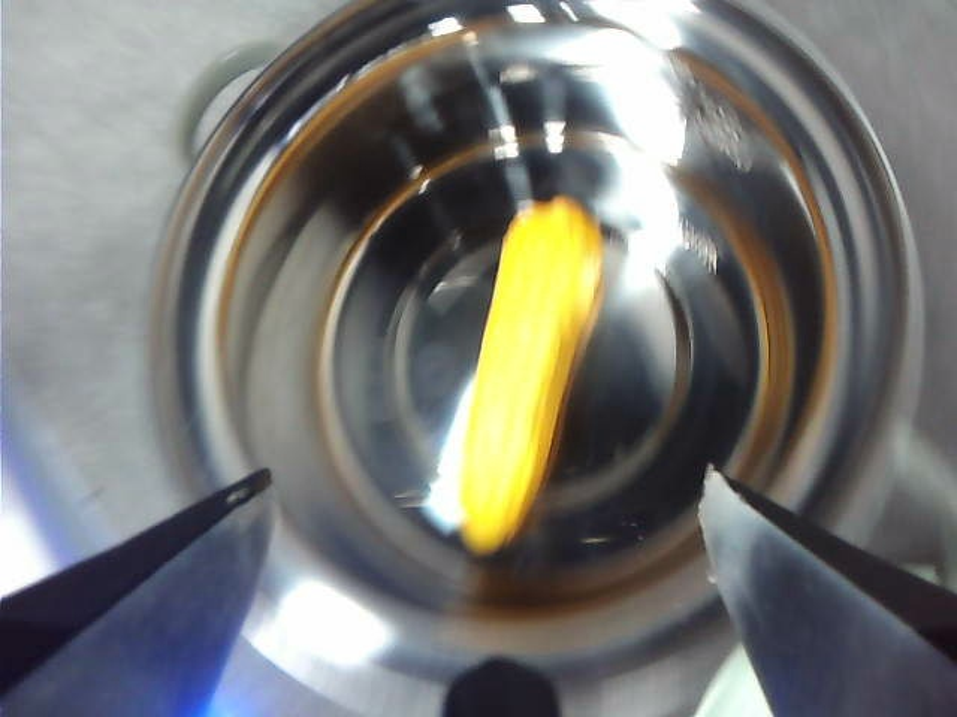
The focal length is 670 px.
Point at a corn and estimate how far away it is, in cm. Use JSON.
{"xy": [531, 365], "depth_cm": 24.7}
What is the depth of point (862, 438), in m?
0.18
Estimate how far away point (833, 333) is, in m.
0.20
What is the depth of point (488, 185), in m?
0.31
